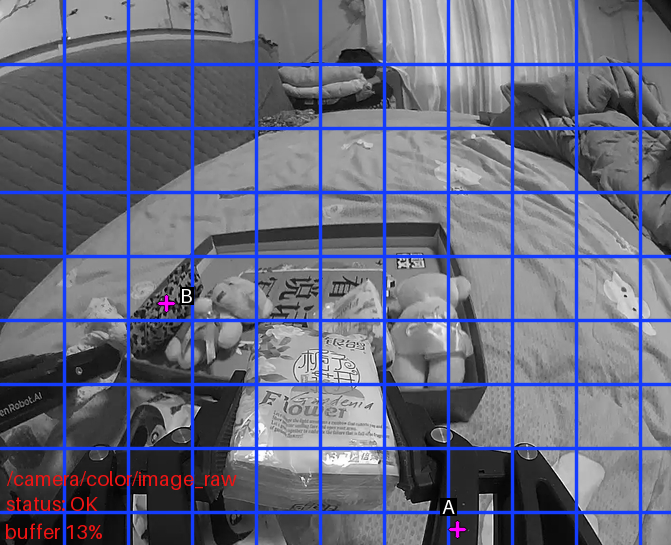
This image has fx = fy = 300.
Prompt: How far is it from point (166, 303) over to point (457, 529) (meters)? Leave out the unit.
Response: 0.240

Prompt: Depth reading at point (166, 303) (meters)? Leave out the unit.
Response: 0.213

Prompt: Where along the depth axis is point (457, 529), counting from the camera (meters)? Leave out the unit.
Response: 0.039

